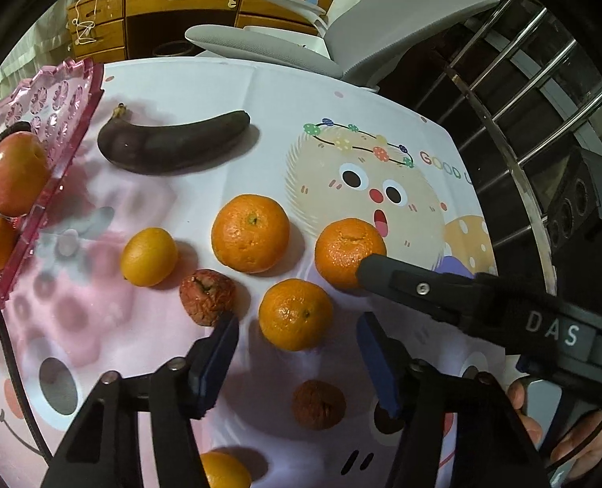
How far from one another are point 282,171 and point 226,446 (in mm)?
202

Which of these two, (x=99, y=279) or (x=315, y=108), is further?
(x=315, y=108)

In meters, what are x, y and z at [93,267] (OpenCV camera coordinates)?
(-0.138, 0.014, 0.119)

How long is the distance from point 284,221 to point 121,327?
0.121 m

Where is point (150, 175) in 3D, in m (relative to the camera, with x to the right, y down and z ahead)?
(-0.113, -0.053, 0.155)

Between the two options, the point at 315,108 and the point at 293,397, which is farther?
the point at 315,108

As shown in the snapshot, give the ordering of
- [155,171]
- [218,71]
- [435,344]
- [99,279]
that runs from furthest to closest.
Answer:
[218,71] → [435,344] → [155,171] → [99,279]

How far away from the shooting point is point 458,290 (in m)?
0.074

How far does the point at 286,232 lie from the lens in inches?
5.48

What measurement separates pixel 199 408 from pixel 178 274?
0.095m

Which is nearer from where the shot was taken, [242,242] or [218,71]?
[242,242]

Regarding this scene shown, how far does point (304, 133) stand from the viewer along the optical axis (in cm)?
21.5

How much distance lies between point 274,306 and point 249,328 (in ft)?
0.105

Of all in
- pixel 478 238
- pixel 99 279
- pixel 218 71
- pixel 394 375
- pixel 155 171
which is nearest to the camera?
pixel 394 375

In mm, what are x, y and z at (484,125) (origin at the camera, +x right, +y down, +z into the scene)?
(388, -255, 362)

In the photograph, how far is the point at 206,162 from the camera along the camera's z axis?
0.173 m

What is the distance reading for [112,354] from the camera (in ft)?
0.344

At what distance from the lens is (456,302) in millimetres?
75

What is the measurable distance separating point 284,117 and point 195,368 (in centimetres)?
22.3

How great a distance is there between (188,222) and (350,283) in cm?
11.2

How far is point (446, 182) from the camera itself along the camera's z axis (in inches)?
10.44

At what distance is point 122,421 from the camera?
45 mm

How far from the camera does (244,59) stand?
9.90 inches
